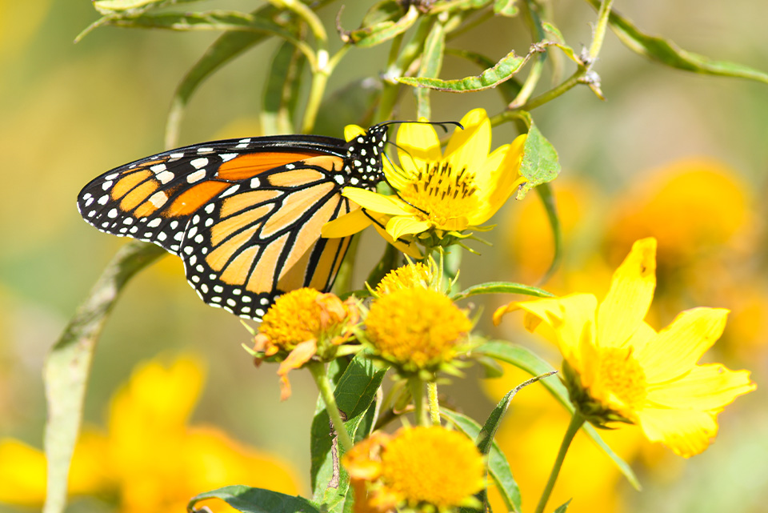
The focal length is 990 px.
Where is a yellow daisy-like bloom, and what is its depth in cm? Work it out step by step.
Pixel: (641, 358)
Edge pixels: (547, 298), (715, 416)
Apparent size = √((715 - 547)² + (416 - 298)²) = 205 px
Real size ≈ 2.9 cm
Distance = focal length · real size / apparent size = 990 · 2.9 / 205 = 14.0 cm
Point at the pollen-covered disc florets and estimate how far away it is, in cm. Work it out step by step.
Pixel: (304, 330)
Edge pixels: (256, 360), (354, 300)
Apparent size = √((354 - 256)² + (360 - 300)²) = 115 px
Real size ≈ 1.6 cm
Distance = focal length · real size / apparent size = 990 · 1.6 / 115 = 13.8 cm
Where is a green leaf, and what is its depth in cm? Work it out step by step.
Pixel: (204, 22)
Edge pixels: (108, 20), (292, 34)
Apparent size = √((292 - 108)² + (34 - 20)²) = 185 px
Real size ≈ 3.4 cm
Distance = focal length · real size / apparent size = 990 · 3.4 / 185 = 18.2 cm
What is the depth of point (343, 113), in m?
0.184
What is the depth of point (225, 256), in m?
0.208
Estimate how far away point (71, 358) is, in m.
0.181
